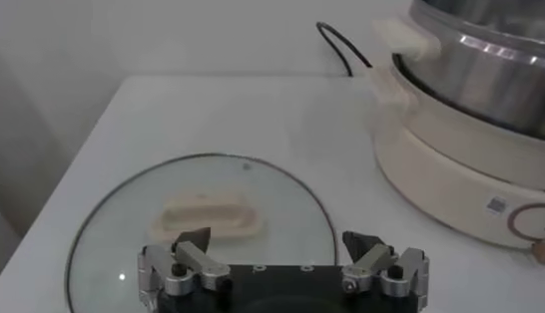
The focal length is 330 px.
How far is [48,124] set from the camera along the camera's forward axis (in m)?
0.694

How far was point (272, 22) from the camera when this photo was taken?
0.602 meters

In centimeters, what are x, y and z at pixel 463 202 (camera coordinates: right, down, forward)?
(20.7, 5.0, 36.1)

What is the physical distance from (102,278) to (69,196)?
14.1 centimetres

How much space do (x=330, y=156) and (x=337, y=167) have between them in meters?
0.025

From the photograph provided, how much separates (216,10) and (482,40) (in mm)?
439

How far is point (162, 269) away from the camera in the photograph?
150 mm

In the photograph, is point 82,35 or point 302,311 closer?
point 302,311

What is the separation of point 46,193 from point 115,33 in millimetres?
492

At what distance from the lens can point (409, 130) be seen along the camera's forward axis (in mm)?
390

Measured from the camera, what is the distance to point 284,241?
14.30 inches

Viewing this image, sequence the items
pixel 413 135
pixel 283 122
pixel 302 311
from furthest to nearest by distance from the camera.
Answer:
pixel 283 122 → pixel 413 135 → pixel 302 311

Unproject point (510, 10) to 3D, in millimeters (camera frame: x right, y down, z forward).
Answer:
(318, -195, 447)

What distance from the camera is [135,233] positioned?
14.05 inches

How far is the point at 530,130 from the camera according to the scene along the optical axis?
0.289 meters

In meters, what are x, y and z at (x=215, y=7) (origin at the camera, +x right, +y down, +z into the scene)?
(-0.103, -0.265, 0.578)

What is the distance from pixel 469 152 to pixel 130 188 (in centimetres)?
38.7

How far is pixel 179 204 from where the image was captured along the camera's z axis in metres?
0.316

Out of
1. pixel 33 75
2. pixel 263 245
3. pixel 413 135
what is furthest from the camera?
pixel 33 75

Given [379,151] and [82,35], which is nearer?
[379,151]

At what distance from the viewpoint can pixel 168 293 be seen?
0.141 metres

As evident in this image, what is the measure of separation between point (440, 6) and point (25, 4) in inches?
25.83

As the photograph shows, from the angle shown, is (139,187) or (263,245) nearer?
(263,245)
